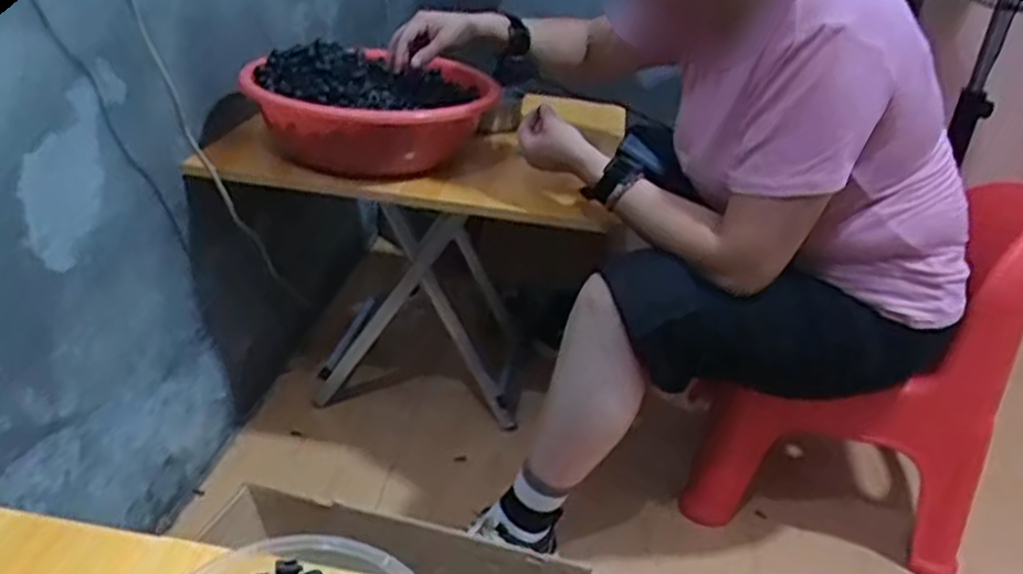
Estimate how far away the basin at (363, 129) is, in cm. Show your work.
Opposite edges: (239, 90), (501, 91)
True span ≈ 37.2 cm
Apparent span = √((501 − 239)² + (91 − 90)²) = 262 px
Focal length ≈ 790 px
Depth = focal length × true span / apparent span = 790 × 37.2 / 262 = 112.2 cm
